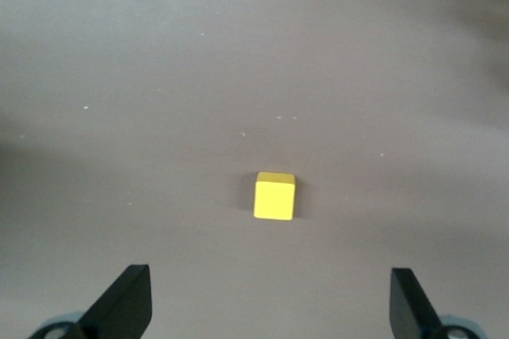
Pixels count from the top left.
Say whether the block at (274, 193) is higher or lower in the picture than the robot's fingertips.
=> In the picture, the block at (274, 193) appears higher than the robot's fingertips.
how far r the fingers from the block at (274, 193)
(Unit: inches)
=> It's 14.4 in.
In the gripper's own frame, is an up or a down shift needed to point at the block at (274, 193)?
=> It's down.
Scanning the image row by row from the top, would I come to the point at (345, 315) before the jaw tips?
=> No.
